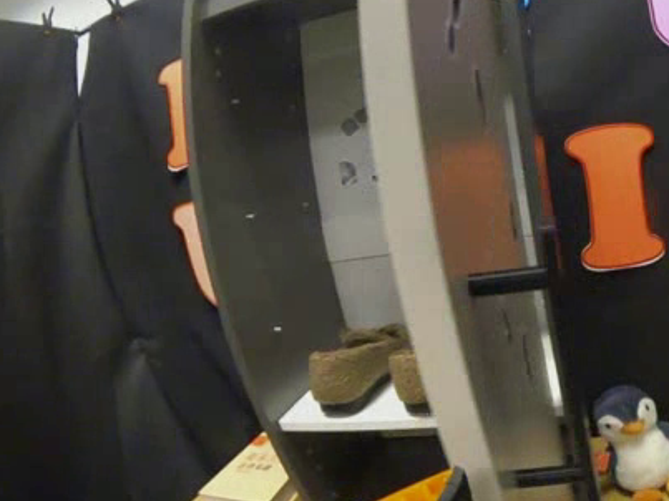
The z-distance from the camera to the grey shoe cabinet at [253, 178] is 696 millimetres.
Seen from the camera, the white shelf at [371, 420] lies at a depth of 589 millimetres.
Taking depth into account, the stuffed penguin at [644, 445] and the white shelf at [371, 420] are 389 millimetres apart.
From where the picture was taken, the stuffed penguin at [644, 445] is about 617 millimetres away.
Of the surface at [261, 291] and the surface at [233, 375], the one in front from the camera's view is the surface at [261, 291].
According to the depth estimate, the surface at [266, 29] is 734 millimetres from the camera.
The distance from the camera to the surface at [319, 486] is 674 millimetres.
